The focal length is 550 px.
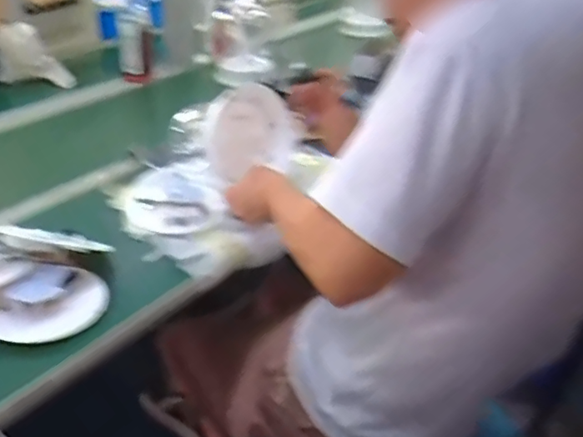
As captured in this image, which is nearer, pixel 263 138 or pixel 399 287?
pixel 399 287

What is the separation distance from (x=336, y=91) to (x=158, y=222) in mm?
314

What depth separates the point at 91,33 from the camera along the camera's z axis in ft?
5.123

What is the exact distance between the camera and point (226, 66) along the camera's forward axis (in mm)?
1317

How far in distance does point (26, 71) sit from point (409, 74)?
1087 millimetres

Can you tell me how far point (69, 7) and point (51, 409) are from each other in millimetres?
1120

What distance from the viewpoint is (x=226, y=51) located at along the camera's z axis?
1.455m

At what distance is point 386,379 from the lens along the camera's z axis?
0.682 metres

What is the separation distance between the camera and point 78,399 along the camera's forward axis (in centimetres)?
102.6

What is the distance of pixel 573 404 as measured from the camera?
4.583 feet

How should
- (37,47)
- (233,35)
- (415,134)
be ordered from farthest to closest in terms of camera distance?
1. (233,35)
2. (37,47)
3. (415,134)

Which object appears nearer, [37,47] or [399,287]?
[399,287]

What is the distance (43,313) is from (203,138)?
1.101 ft

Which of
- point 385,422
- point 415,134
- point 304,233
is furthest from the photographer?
point 385,422

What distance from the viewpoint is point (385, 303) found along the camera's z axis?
0.653m

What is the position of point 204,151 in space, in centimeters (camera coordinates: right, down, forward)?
(-12.8, -9.8, 79.9)

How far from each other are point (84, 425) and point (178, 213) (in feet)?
1.716

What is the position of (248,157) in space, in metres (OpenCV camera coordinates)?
(-0.065, -0.089, 0.811)

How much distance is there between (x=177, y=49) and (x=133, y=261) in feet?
2.804

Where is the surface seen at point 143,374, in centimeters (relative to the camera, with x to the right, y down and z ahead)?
(-35.9, 37.7, 128.2)

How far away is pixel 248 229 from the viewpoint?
778 millimetres

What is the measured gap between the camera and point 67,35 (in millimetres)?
1566

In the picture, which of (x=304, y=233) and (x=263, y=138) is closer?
(x=304, y=233)
